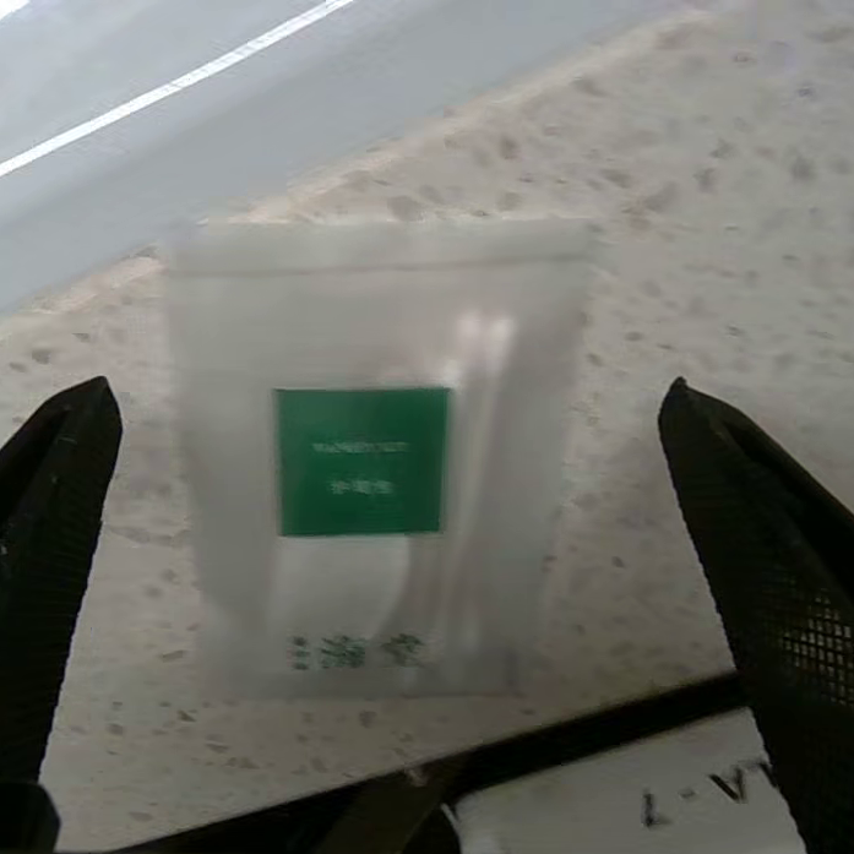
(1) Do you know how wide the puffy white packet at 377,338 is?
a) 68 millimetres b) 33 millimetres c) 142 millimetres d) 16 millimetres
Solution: a
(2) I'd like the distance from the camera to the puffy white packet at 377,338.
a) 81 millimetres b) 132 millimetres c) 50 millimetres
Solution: b
